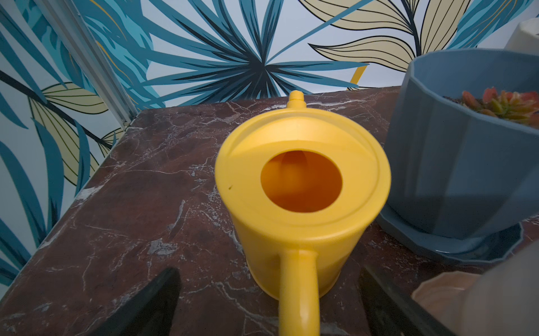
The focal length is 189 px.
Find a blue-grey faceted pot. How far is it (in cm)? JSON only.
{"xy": [466, 162], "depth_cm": 12.0}
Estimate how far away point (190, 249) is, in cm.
19.6
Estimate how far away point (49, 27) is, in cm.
29.9
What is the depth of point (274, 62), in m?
0.386
